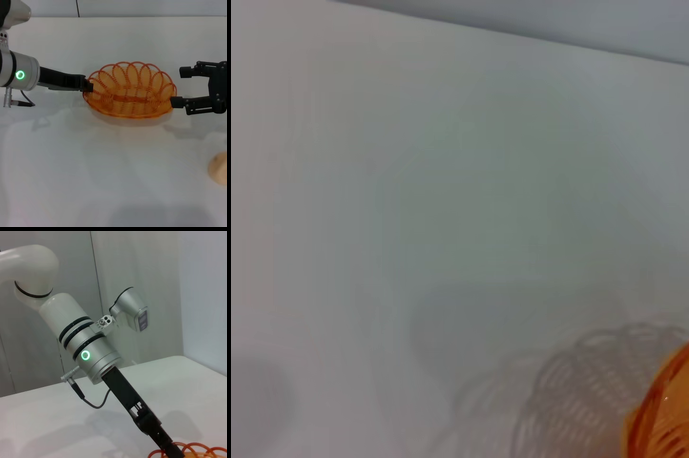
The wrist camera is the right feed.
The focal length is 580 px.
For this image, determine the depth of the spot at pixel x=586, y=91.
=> 0.351 meters
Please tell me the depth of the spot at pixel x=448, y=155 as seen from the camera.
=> 0.266 meters
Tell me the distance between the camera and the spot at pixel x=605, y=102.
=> 0.355 meters
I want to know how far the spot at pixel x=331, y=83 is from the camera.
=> 0.254 meters
